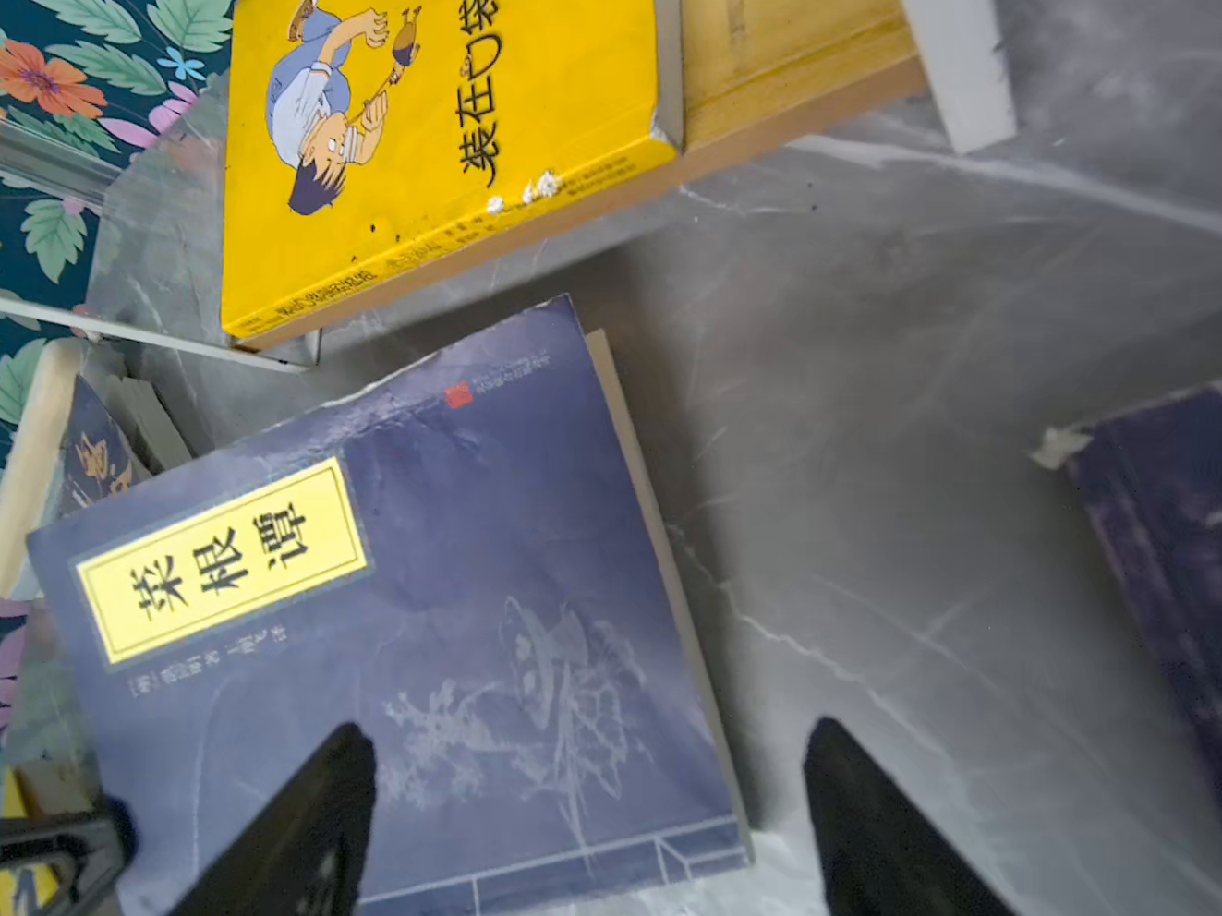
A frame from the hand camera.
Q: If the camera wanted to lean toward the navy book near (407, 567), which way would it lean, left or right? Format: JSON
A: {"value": "left"}
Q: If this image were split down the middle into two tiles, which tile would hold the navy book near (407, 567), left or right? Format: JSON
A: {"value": "left"}
